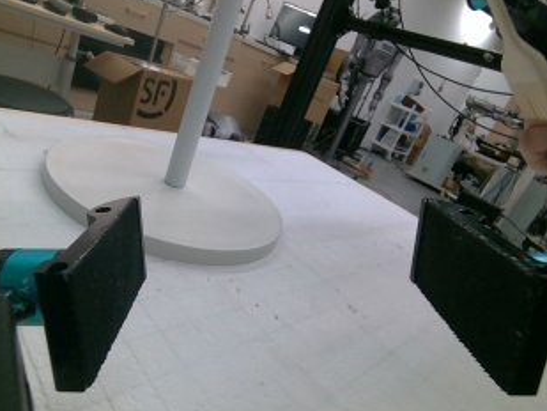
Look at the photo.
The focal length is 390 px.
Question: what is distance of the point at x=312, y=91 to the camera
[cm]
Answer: 148.4 cm

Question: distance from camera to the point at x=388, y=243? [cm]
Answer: 46.3 cm

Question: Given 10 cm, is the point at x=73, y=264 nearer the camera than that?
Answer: Yep

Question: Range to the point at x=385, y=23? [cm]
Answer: 127.5 cm

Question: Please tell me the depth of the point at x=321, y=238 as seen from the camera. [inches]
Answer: 15.5 in

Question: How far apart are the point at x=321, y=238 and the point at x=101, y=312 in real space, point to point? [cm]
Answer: 33.0 cm

